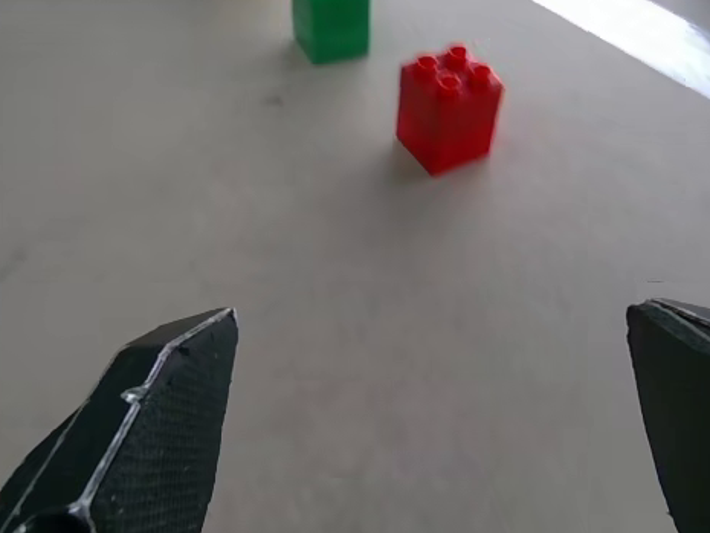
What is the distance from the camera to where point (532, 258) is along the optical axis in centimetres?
21.7

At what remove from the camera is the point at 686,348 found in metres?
0.079

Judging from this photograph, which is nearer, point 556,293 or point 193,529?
point 193,529

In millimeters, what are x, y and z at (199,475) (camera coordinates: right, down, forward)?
(-21, 29, 84)

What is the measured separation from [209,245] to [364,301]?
0.203ft

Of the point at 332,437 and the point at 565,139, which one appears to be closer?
the point at 332,437

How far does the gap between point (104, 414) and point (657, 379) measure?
76 millimetres

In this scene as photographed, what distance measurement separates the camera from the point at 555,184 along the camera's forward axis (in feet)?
0.794

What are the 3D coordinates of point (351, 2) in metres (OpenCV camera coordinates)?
(-0.001, -0.124, 0.281)

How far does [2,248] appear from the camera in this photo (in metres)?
0.223

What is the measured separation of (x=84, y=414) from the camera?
0.068m

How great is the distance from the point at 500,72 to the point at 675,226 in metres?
0.118

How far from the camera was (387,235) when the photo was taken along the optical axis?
22.6 cm

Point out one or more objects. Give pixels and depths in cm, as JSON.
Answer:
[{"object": "red cube", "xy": [449, 107], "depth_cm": 22.6}]

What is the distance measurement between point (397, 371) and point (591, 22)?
0.815 feet

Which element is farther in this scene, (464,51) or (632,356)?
(464,51)

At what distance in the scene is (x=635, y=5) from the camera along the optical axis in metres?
0.337

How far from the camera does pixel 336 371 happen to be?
18.9 centimetres
